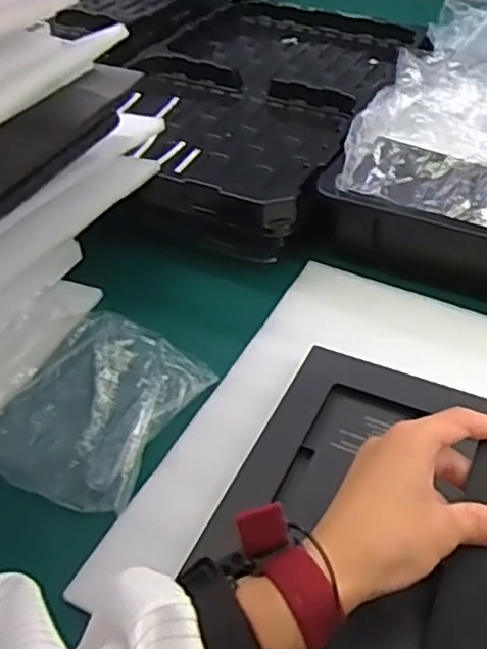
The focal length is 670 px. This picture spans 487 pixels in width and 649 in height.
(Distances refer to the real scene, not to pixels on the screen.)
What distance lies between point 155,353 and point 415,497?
0.242 m

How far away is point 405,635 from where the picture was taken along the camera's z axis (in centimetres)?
35.6

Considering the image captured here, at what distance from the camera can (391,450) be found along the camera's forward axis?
346 mm

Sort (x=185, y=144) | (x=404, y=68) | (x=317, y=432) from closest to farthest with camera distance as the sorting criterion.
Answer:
(x=317, y=432) < (x=404, y=68) < (x=185, y=144)

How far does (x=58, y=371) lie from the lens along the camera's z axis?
0.525m

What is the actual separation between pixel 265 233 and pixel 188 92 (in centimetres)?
28.3

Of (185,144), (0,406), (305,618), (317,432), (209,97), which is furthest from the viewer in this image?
(209,97)

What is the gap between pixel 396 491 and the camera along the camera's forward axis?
328 mm

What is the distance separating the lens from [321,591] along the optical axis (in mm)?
301

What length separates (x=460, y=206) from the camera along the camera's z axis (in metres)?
0.539

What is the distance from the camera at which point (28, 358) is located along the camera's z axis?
553 mm

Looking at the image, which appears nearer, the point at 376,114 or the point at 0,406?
the point at 0,406

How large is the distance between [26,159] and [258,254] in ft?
0.801

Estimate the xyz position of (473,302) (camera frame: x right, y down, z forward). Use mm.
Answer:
(212, -22, 596)

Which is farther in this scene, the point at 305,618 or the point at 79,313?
the point at 79,313

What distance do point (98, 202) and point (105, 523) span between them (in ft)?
0.782

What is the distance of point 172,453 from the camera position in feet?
1.567

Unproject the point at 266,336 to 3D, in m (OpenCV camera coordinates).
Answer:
(0.021, 0.007, 0.542)

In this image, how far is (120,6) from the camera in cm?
92.3

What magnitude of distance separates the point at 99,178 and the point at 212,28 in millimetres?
482

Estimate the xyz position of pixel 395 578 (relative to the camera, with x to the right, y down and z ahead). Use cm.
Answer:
(7.1, 11.4, 31.5)

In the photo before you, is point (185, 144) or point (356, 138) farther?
point (185, 144)

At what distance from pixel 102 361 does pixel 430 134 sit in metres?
0.355
